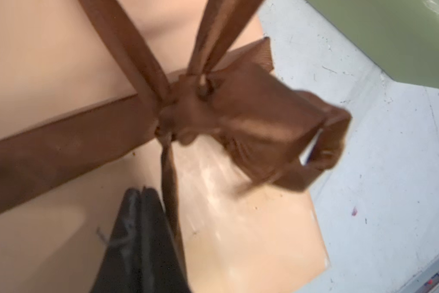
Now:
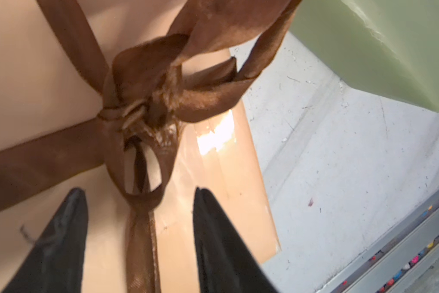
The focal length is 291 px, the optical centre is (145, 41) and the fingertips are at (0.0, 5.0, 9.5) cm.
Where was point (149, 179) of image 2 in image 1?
[177, 174]
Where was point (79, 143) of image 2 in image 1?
[98, 130]
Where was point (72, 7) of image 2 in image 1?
out of view
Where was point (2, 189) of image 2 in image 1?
[7, 183]
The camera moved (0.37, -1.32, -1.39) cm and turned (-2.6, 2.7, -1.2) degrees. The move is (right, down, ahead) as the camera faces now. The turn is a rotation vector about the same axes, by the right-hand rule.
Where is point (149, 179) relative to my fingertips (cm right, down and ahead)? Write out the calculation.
In image 1: (177, 174)
Lens distortion: small
Corrected for the turn = (177, 174) rotated by (2.6, -2.7, 1.2) degrees = (160, 158)
Parallax in y = 158 - 179 = -21 px
Pixels from centre = 158 - 41 = 117 px
Depth = (focal length · move down - pixels from centre · move ahead) / parallax = (291 · (-1.32) - 117 · (-1.39)) / (-21) = (-384.12 - (-162.63)) / (-21) = -221.49 / (-21) = 10.5 cm
Right of the camera ≈ 0.2 cm
Down from the camera ≈ 4.7 cm
Offset = (right, down, depth) - fingertips = (0.2, 4.7, 10.5) - (0.0, 5.0, 9.5) = (0.2, -0.3, 1.0) cm
Between the fingers? maybe
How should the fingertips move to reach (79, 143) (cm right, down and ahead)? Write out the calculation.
In image 1: (98, 130)
Lens distortion: small
Corrected for the turn = (98, 130) rotated by (2.6, -2.7, 1.2) degrees = (83, 115)
Parallax in y = 115 - 143 = -28 px
Pixels from centre = 115 - 41 = 74 px
Depth = (focal length · move down - pixels from centre · move ahead) / parallax = (291 · (-1.32) - 74 · (-1.39)) / (-28) = (-384.12 - (-102.86)) / (-28) = -281.26 / (-28) = 10.0 cm
Right of the camera ≈ -2.3 cm
Down from the camera ≈ 3.3 cm
Offset = (right, down, depth) - fingertips = (-2.3, 3.3, 10.0) - (0.0, 5.0, 9.5) = (-2.3, -1.7, 0.5) cm
Between the fingers? maybe
